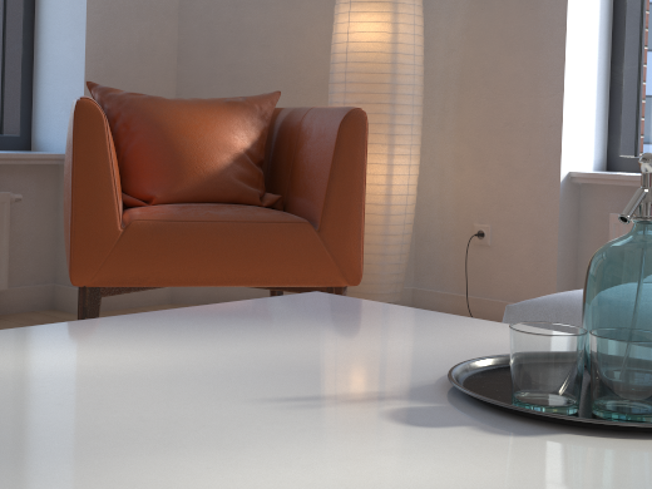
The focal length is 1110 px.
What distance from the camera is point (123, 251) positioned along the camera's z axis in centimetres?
314

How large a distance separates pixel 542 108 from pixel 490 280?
27.2 inches

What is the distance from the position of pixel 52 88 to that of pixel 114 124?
793 mm

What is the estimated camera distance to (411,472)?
3.05ft

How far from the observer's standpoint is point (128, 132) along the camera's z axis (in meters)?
3.53

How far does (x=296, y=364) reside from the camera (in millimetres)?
1328

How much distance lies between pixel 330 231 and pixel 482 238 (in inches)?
46.6

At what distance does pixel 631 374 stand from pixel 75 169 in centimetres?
225

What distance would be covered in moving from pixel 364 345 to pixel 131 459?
0.57 m

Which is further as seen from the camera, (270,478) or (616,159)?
(616,159)

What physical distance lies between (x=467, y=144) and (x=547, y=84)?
417 mm

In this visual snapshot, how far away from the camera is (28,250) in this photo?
4167mm

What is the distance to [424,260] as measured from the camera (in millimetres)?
4529

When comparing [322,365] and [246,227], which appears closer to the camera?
[322,365]

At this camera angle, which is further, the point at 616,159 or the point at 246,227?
the point at 616,159

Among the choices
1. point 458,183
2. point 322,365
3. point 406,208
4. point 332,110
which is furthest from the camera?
point 458,183

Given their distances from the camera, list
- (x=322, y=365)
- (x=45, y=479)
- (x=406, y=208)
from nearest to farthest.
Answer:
(x=45, y=479)
(x=322, y=365)
(x=406, y=208)

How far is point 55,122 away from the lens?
423cm

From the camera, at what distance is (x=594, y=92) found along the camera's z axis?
4.23 m

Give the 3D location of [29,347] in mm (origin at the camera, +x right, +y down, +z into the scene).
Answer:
(-362, 126, 1356)

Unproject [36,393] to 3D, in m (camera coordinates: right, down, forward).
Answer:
(-0.29, 0.15, 1.14)

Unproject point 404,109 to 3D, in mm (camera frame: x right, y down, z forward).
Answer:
(282, -485, 3988)

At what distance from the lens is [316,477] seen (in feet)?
2.97
